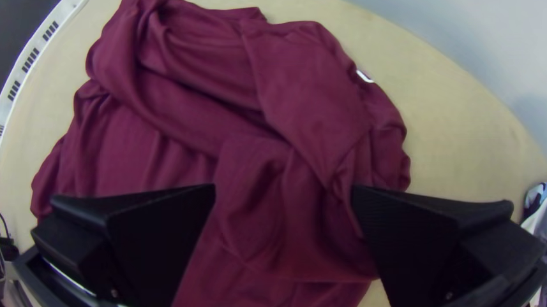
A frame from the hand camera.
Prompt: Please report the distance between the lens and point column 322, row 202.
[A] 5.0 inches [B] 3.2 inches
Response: A

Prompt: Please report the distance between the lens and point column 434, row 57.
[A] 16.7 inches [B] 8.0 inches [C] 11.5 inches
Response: B

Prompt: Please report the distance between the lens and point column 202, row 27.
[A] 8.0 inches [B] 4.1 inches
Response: A

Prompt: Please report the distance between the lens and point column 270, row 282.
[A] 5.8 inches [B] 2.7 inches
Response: A

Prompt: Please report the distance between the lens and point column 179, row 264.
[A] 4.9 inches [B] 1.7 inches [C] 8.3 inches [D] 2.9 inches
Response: D

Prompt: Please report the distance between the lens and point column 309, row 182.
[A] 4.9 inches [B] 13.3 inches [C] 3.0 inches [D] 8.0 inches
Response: A

